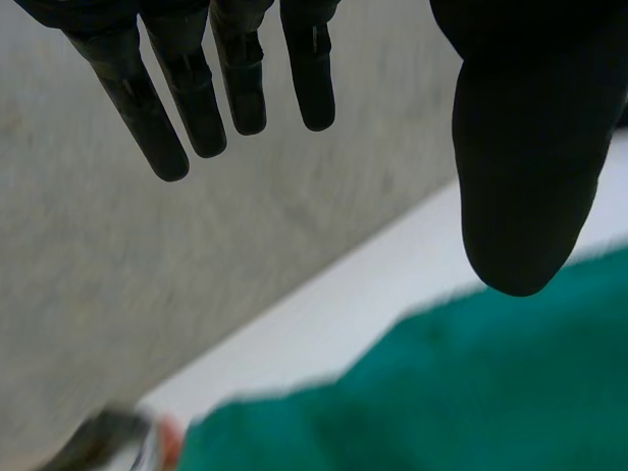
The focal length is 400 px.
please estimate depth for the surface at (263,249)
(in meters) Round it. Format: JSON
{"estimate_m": 0.64}

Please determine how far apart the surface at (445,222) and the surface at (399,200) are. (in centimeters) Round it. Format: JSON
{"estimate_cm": 16}

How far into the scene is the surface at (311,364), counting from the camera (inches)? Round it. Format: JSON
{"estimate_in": 16}

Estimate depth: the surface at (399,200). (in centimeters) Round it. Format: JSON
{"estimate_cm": 74}

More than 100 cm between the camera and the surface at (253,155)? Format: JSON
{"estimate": false}

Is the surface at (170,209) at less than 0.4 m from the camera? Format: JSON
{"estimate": false}

